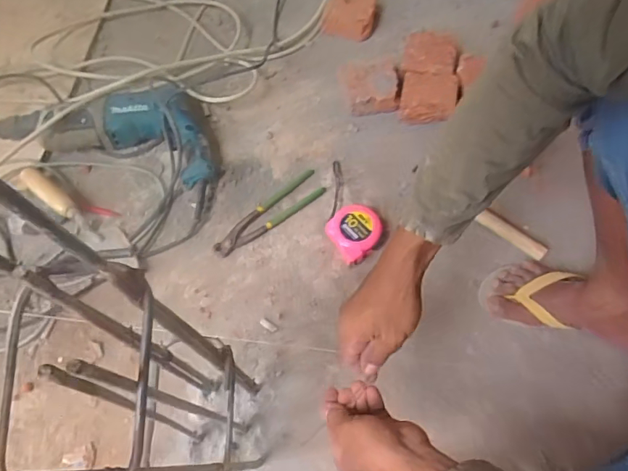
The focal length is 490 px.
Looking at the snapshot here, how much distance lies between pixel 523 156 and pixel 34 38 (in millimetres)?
977

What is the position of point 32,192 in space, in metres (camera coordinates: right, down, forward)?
(-0.468, -0.072, 0.811)

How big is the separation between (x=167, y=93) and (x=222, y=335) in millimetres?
449

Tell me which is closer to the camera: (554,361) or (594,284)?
(594,284)

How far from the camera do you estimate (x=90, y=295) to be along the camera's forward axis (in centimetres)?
78.7

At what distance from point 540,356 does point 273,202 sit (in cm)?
49.8

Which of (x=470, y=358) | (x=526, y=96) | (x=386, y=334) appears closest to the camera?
(x=526, y=96)

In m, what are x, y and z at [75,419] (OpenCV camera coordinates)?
(-0.343, 0.264, 0.701)

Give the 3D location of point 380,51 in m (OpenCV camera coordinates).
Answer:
(0.139, -0.385, 1.024)

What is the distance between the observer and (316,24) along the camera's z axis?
1.04 meters

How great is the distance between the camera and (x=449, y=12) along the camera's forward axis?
3.587ft

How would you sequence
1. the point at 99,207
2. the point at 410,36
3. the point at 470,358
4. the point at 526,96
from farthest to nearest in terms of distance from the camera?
the point at 410,36 > the point at 99,207 > the point at 470,358 > the point at 526,96

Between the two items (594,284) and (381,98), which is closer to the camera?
(594,284)

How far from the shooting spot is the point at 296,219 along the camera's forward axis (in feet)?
2.78

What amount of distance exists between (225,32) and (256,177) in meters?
0.36

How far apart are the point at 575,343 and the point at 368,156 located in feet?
1.53

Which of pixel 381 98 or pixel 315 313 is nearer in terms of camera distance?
pixel 315 313

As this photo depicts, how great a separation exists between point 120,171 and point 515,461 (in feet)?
2.61

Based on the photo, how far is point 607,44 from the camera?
1.121 ft

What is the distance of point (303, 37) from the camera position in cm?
103.1

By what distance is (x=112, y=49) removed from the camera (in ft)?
3.34

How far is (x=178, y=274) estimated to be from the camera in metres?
0.80

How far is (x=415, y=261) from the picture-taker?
0.45 meters
